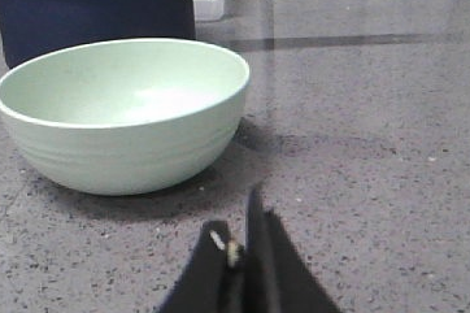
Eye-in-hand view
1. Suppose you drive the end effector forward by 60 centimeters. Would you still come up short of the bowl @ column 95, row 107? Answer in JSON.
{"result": false}
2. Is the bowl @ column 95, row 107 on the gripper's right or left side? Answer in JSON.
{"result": "left"}
